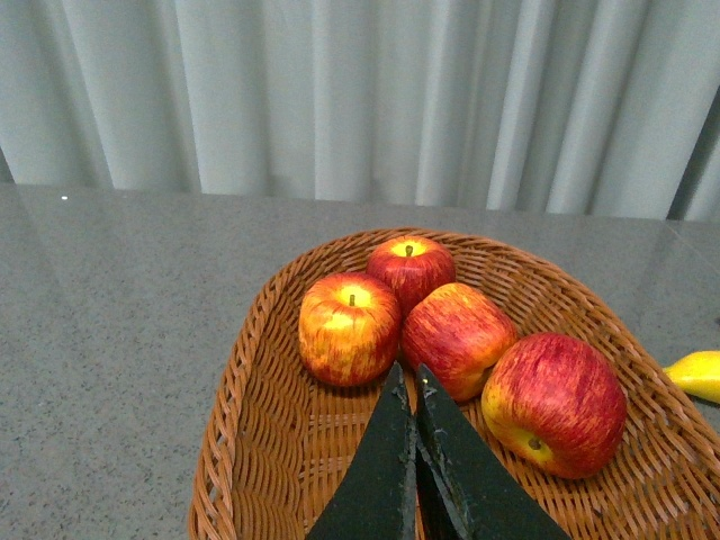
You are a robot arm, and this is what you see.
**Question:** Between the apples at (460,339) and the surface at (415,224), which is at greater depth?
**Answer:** The surface at (415,224).

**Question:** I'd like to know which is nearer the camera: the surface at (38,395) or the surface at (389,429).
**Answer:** The surface at (389,429).

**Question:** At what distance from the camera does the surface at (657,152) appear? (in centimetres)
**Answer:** 56.6cm.

